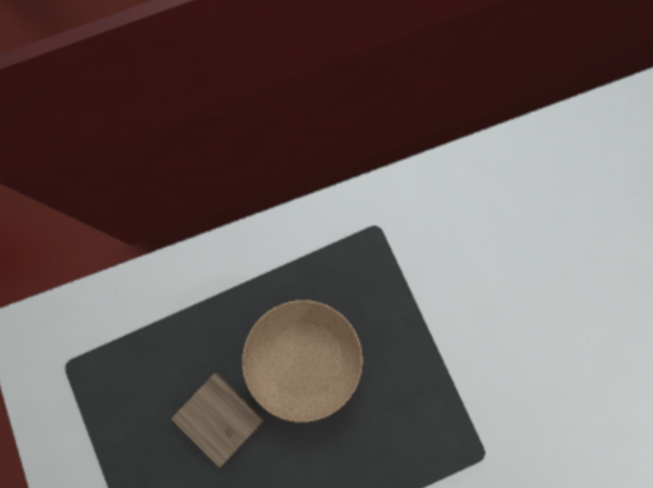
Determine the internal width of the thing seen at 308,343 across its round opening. 15.8 centimeters
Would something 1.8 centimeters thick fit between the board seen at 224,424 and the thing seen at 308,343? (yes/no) yes
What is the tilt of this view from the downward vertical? 11°
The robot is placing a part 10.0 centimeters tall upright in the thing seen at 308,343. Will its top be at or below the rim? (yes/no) no
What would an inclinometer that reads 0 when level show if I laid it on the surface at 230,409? 0°
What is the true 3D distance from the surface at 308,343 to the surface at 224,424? 16.1 centimeters
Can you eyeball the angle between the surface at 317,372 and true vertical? 90°
